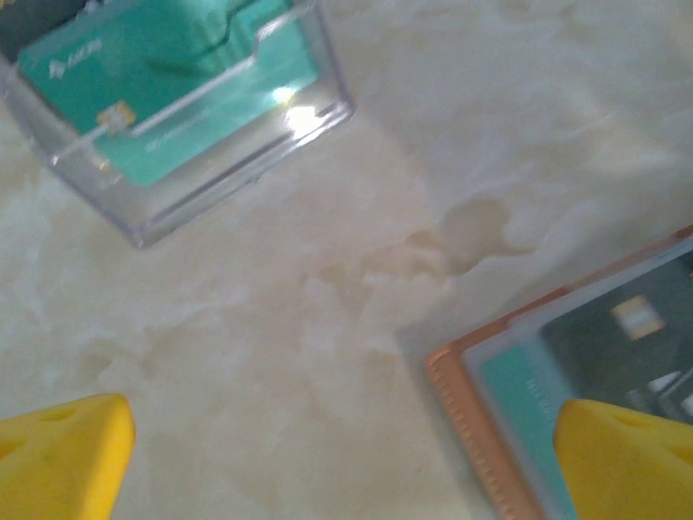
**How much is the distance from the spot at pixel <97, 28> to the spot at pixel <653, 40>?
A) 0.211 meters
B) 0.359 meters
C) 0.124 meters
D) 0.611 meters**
A

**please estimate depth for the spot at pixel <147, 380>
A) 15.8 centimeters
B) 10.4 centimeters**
A

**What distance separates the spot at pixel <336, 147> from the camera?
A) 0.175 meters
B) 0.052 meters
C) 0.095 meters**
A

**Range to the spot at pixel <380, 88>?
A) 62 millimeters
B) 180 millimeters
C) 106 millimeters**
B

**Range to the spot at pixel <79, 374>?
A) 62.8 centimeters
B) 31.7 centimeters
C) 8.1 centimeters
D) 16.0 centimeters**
D

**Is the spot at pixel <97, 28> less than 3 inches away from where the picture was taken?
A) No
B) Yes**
A

